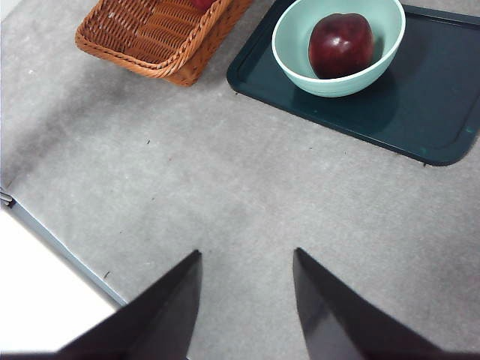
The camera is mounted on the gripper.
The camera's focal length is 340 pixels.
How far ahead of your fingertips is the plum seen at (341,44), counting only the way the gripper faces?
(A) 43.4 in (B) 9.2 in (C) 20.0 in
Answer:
(B)
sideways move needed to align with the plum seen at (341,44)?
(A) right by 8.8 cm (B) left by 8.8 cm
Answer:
(A)
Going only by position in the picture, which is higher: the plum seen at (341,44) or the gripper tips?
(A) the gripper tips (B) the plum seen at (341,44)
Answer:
(B)
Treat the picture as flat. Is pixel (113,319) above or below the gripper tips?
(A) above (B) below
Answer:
(B)
